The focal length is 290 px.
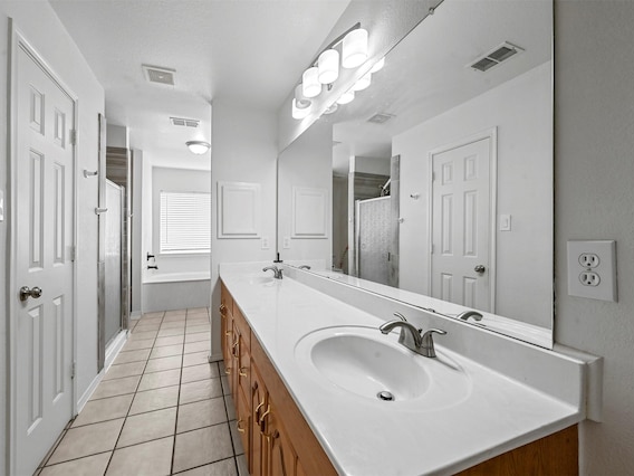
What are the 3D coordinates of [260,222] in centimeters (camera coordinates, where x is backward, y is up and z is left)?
(-285, 15, 56)

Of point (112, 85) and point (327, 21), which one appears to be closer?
point (327, 21)

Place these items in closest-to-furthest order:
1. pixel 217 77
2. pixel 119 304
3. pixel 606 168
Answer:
1. pixel 606 168
2. pixel 217 77
3. pixel 119 304

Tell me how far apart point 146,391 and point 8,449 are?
1.05m

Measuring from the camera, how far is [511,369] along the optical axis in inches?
29.6

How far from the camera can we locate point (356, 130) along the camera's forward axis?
1.60 metres

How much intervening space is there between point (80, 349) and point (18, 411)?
2.43 ft

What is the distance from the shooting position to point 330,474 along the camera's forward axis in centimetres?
51

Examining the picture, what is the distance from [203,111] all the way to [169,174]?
101 inches

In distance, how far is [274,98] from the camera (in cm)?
266

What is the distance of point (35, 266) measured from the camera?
142 cm

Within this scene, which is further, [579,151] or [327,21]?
[327,21]

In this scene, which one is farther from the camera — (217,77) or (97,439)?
(217,77)

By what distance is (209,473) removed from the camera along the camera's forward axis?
4.67 ft

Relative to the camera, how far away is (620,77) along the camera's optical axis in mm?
580

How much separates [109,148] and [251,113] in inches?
69.4

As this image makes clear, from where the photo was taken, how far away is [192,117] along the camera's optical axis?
309cm

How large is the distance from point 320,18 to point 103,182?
2.03m

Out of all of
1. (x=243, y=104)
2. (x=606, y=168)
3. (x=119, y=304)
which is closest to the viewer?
(x=606, y=168)

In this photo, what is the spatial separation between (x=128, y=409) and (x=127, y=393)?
24cm

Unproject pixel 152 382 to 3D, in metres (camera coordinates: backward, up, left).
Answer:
(-2.30, -1.15, 1.31)

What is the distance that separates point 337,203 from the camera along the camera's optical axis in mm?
1846

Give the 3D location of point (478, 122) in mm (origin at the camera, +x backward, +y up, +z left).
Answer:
(-914, 355, -493)
